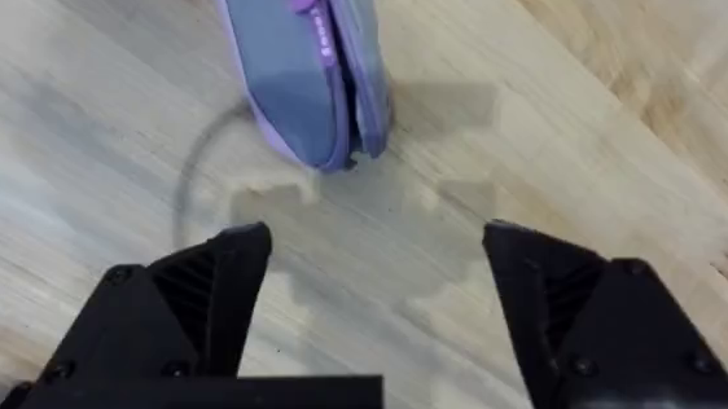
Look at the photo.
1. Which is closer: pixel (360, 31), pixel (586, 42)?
Closer: pixel (360, 31)
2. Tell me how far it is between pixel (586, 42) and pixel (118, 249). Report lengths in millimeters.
It comes to 354 mm.
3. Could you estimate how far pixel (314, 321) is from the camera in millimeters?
Its depth is about 352 mm.
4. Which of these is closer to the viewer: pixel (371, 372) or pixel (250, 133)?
The closer one is pixel (250, 133).
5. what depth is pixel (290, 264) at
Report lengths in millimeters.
Maybe 340 mm.
